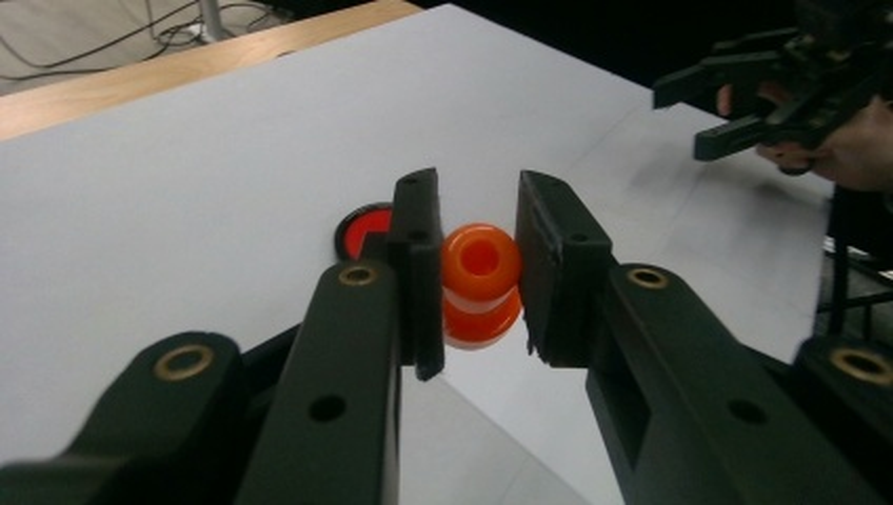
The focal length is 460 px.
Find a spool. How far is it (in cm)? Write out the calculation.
Location: (479, 251)
Edges: (482, 224), (482, 346)
Size in pixels = 346 - 224 = 122 px
Actual size: about 3.1 cm
Depth = focal length * actual size / size in pixels = 460 * 3.1 / 122 = 11.7 cm
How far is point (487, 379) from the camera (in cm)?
23.8
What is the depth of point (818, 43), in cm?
30.9
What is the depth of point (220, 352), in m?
0.061
